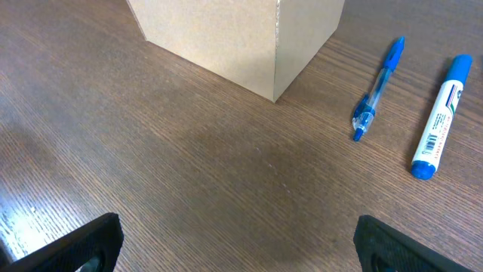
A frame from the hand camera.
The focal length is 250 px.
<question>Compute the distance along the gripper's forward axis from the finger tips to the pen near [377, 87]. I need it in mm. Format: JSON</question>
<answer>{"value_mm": 156}</answer>
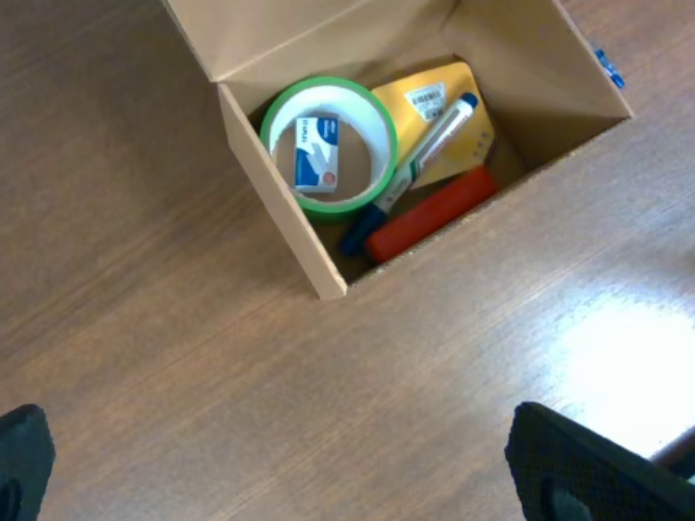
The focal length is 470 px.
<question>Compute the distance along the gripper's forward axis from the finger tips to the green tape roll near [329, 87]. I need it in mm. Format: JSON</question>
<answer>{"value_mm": 254}</answer>
